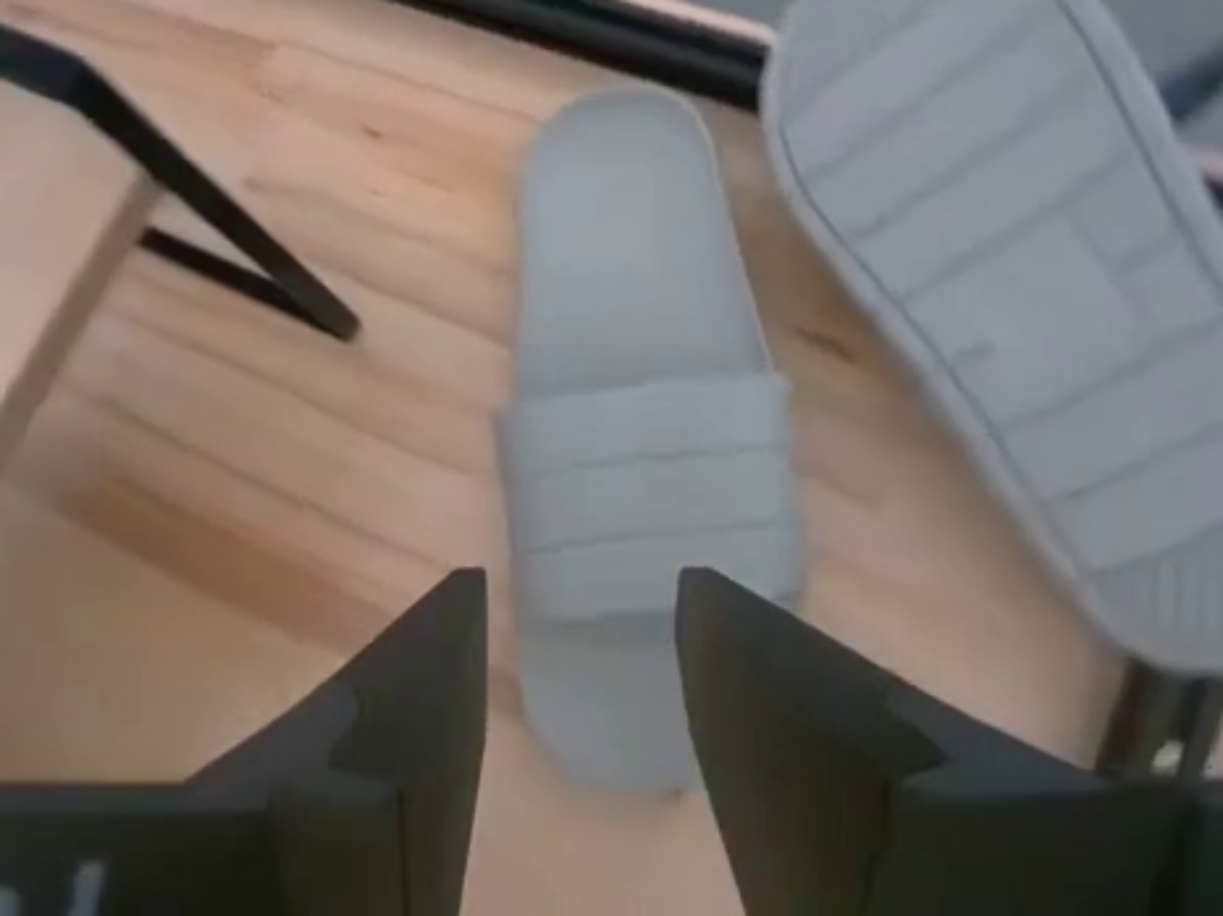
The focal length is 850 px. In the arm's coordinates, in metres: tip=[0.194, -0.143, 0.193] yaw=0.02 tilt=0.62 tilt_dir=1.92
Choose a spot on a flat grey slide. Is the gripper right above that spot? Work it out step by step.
Flat grey slide: pixel (639, 471)
Going straight down, the gripper lands at: (674, 627)
Error right in the picture ~ -0.006 m
Error up in the picture ~ 0.047 m
Picture right, in the arm's axes = (cos(yaw), sin(yaw)) = (cos(0.02), sin(0.02)) = (1.000, 0.020)
Picture up, in the arm's axes = (-sin(yaw), cos(yaw)) = (-0.020, 1.000)
Move = error right * picture right + error up * picture up = -0.006 * (1.000, 0.020) + 0.047 * (-0.020, 1.000) = (-0.007, 0.047) m
Target = tip + move = (0.194, -0.143) + (-0.007, 0.047) = (0.187, -0.096) m
Length of the move = sqrt((-0.007)**2 + 0.047**2) = 0.048 m
Lined up (within 0.02 m)? 0.048 >= 0.02, so no
